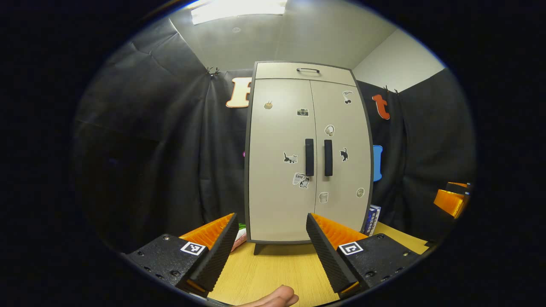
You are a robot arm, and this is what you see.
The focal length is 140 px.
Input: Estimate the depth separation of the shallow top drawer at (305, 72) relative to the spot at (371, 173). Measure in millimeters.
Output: 76
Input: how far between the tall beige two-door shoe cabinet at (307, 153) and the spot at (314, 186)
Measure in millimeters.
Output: 136
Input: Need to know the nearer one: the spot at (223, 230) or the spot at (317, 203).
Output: spot at (223, 230)
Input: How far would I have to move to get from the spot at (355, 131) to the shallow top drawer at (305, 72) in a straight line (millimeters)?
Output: 386
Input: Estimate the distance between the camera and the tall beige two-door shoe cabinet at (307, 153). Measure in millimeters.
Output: 460
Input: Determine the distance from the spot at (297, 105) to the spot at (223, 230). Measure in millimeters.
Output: 515
